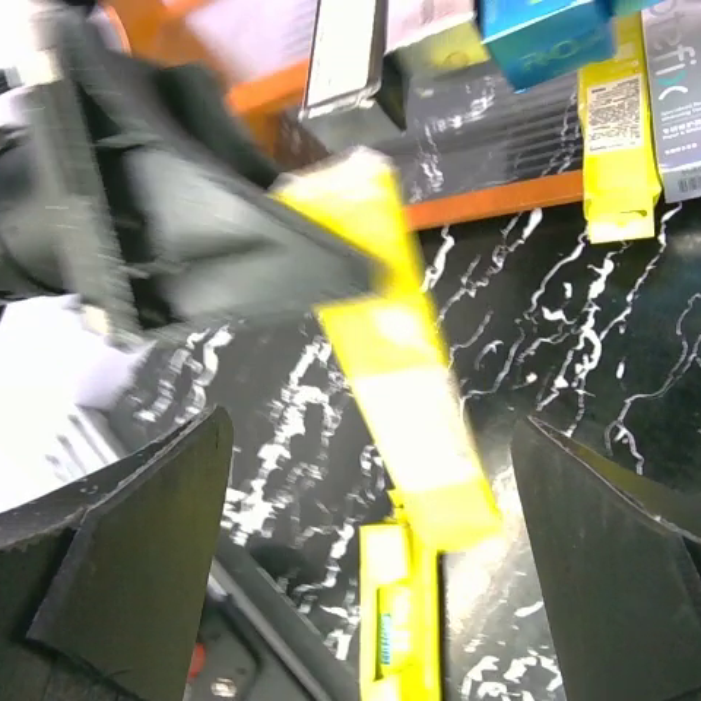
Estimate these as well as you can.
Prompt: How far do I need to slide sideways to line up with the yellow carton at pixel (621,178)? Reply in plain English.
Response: Roughly 15.5 centimeters right for the yellow carton at pixel (621,178).

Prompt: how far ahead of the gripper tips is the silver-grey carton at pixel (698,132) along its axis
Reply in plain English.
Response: Still 22.6 centimeters.

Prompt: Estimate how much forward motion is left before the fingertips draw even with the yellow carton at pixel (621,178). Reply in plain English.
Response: About 22.6 centimeters along the axis.

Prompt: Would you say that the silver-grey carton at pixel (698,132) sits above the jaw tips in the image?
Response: Yes.

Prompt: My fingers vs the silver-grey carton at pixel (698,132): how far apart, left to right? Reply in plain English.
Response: Looks like 19.0 centimeters right.

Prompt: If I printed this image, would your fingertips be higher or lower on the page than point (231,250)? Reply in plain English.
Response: The fingertips are lower in the image.

